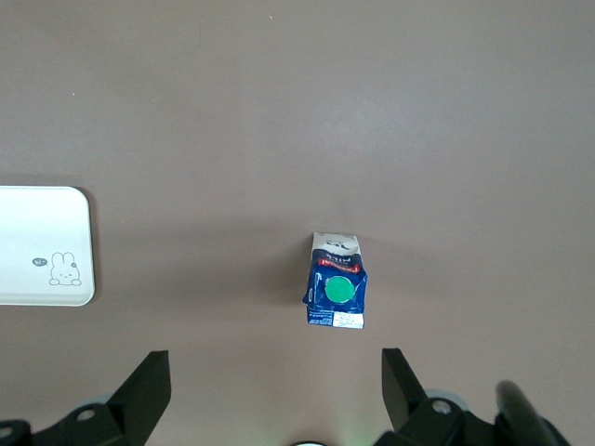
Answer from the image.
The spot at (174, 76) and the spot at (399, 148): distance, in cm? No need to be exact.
Straight line: 39 cm.
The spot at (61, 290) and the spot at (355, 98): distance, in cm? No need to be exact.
Straight line: 63 cm.
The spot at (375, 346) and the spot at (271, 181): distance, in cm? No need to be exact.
Straight line: 35 cm.
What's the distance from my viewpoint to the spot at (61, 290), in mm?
658 mm.
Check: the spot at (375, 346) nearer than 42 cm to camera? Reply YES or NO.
NO
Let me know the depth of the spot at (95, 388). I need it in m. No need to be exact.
That's 0.70 m.
